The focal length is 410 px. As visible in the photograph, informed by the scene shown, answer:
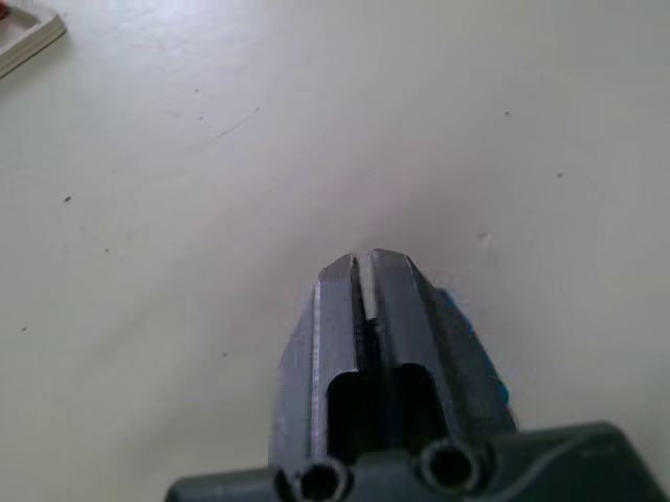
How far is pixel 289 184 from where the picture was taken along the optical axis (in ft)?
0.405

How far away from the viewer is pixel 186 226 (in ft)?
0.395

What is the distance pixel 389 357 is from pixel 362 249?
4.5 centimetres

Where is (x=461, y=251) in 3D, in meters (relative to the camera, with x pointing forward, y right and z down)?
(0.108, 0.035, 0.000)

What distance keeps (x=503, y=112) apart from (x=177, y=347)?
0.117 meters

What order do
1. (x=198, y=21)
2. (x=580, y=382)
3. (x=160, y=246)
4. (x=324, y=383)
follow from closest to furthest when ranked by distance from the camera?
(x=324, y=383) < (x=580, y=382) < (x=160, y=246) < (x=198, y=21)

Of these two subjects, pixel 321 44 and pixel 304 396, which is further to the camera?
pixel 321 44

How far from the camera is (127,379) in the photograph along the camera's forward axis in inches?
3.95

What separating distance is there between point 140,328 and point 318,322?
0.187 feet

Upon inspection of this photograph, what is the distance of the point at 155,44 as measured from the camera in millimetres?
157

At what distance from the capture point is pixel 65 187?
0.129 m

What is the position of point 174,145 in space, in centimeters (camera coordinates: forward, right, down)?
(13.4, -5.0, -3.5)

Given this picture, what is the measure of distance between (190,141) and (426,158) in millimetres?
76

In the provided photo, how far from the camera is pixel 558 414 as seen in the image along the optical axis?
0.282ft

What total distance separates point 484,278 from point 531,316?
0.55 inches

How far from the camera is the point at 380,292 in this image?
3.12 inches

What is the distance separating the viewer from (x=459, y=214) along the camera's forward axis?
11.4cm

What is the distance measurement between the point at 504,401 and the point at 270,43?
0.471 ft

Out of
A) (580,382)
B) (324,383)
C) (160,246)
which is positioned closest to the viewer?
(324,383)

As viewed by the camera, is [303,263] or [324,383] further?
[303,263]

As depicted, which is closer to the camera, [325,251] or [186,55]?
[325,251]

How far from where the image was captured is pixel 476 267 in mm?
106

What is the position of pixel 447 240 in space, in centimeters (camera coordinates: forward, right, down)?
(11.0, 3.2, -0.3)
